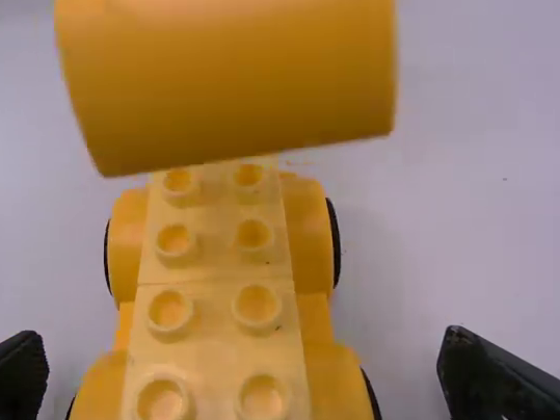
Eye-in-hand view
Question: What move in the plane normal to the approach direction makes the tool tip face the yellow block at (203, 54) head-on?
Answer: 0.4 centimetres to the left, then 6.8 centimetres up

